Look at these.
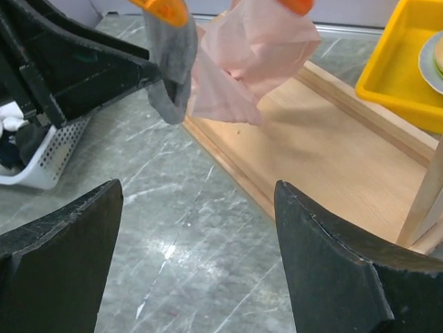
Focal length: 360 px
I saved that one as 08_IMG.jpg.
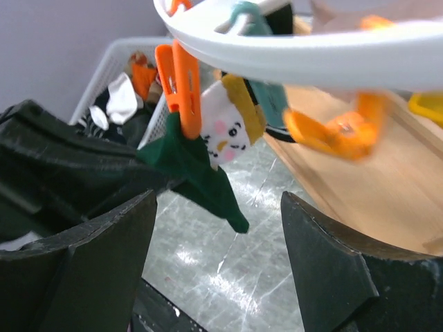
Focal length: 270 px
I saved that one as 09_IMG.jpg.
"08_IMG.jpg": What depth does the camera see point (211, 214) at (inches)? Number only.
22.4
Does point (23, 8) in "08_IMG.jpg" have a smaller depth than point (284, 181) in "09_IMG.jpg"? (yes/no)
yes
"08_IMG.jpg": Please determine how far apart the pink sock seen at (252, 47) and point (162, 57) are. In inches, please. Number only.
9.7
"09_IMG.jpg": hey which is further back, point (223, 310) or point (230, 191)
point (223, 310)
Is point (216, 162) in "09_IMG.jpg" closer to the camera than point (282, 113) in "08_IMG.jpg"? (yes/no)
yes
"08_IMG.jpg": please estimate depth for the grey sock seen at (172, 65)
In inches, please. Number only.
10.9
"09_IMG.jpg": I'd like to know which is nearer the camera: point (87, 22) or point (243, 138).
point (243, 138)
